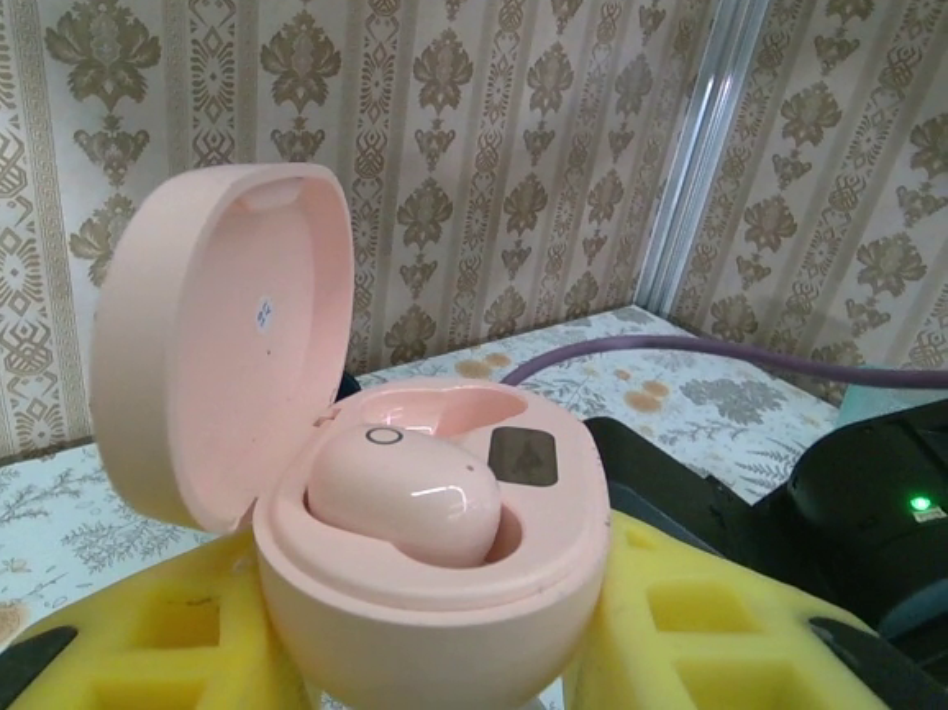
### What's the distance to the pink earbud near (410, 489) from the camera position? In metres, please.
Roughly 0.063 m.

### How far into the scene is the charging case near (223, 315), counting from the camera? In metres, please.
0.076 m, roughly.

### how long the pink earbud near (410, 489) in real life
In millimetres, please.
20 mm end to end.

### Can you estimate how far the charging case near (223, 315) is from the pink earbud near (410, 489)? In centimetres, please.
3.2 cm or so.

